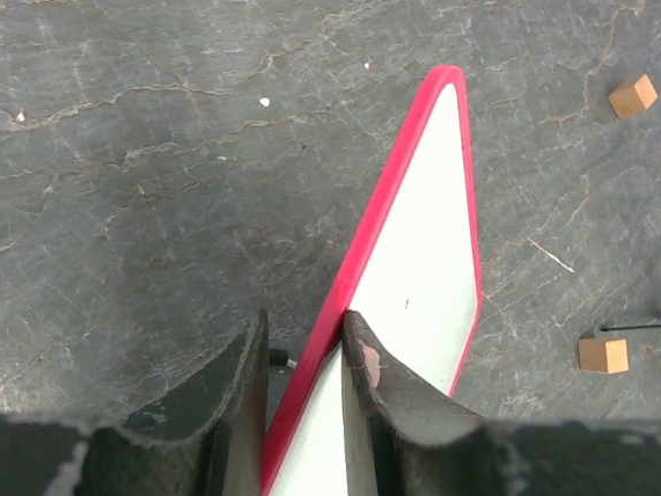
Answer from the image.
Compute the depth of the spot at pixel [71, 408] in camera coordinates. Somewhere near 0.285 m.
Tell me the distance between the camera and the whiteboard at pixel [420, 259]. It's roughly 0.206 m from the lens.
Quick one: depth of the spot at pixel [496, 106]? Around 0.472 m.
